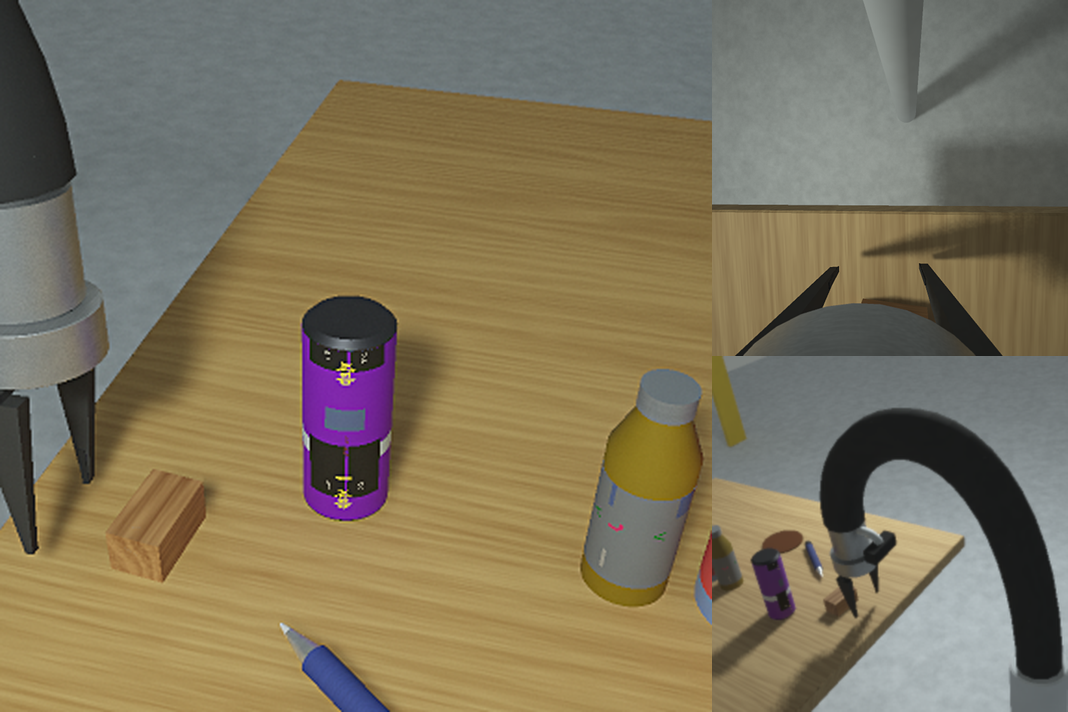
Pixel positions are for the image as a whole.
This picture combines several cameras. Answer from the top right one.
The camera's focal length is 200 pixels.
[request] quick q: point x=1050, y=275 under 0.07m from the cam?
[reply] Nope.
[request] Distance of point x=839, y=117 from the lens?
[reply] Roughly 0.991m.
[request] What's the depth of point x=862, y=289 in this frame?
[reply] Roughly 0.178m.
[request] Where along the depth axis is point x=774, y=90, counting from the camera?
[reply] Roughly 1.021m.
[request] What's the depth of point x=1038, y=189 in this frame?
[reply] Roughly 0.909m.
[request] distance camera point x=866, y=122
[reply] Roughly 0.978m.
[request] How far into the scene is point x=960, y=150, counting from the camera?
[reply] Roughly 0.937m.
